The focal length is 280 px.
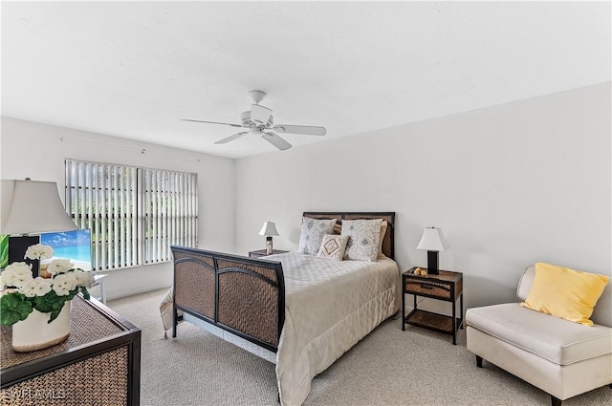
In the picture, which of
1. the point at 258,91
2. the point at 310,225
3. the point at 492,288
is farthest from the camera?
the point at 310,225

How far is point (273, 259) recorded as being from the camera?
3691 millimetres

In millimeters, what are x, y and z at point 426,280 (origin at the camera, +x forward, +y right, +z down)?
(2945, 1281, 827)

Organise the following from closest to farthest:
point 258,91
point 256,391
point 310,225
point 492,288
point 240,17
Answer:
point 240,17 < point 256,391 < point 258,91 < point 492,288 < point 310,225

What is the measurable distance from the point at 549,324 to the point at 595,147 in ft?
5.52

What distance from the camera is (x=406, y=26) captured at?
5.59 ft

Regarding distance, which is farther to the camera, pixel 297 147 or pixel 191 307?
pixel 297 147

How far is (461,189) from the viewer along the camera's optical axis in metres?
3.22

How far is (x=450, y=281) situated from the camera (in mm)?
2799

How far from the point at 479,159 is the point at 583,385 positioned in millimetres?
2133

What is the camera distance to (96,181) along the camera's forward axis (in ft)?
13.1

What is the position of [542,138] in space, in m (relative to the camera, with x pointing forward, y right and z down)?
(2.74, 2.35, -0.64)

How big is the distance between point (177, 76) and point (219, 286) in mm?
1856

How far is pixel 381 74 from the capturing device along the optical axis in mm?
2279

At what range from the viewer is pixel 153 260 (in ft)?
15.3

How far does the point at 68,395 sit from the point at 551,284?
10.6 ft

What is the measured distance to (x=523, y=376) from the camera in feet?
6.53

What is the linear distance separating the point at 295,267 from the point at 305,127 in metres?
1.53

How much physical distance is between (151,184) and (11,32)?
10.2 ft

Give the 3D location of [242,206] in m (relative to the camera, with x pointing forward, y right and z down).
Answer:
(5.85, -1.35, 0.08)

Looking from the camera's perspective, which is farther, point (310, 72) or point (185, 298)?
point (185, 298)

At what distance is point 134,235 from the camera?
439cm
